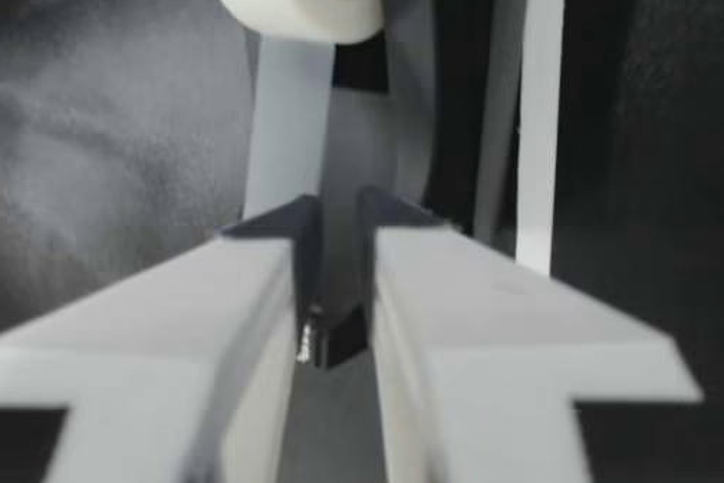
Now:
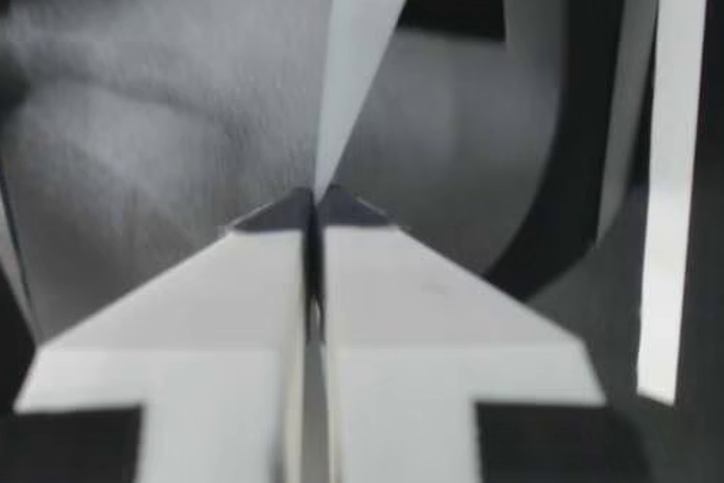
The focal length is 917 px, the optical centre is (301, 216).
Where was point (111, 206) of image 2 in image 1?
[27, 251]
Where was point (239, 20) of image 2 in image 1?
[157, 74]
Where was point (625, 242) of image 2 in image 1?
hidden
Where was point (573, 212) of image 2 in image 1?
hidden
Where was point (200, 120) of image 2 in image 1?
[117, 167]
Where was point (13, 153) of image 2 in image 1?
out of view
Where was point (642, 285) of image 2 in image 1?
hidden
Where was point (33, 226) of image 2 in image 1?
out of view
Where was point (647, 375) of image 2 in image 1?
hidden
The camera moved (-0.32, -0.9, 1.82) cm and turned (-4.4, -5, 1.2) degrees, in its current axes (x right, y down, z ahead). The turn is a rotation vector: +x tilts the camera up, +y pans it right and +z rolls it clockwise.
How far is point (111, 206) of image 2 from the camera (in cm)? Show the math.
In image 1: (27, 251)
Lens distortion: small
With the camera's turn undone = (27, 251) rotated by (4.4, 5, -1.2) degrees = (112, 185)
Shift in y = 185 − 206 = -21 px
Pixels from centre = 185 − 216 = -31 px
Depth = (focal length × move down − pixels from centre × move ahead) ÷ shift = (917 × (-0.9) − (-31) × 1.82) ÷ (-21) = (-825.3 − (-56.42)) ÷ (-21) = -768.88 ÷ (-21) = 36.6 cm
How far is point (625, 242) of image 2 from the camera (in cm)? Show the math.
In image 1: hidden, so can't triangulate
Depth ≈ 20.8 cm
